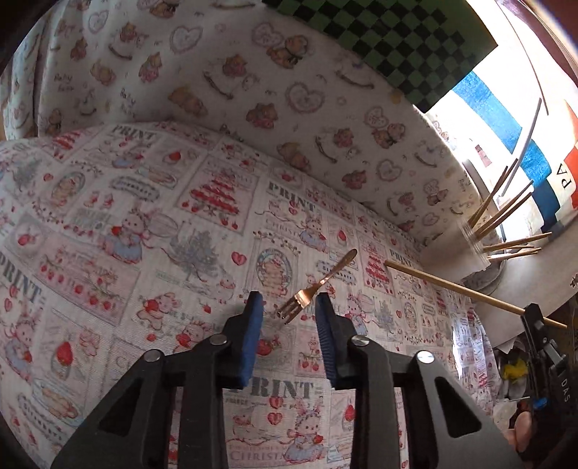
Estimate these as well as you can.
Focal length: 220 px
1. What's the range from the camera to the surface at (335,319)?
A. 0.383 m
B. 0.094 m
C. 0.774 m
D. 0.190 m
B.
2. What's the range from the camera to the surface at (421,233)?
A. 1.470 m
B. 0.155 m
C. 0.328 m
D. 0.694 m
C.
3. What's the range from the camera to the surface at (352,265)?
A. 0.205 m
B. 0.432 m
A.
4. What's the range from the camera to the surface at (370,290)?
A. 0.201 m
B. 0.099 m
A.
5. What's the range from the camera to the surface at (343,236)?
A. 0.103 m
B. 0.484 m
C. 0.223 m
C.
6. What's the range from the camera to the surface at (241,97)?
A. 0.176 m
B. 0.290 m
A.
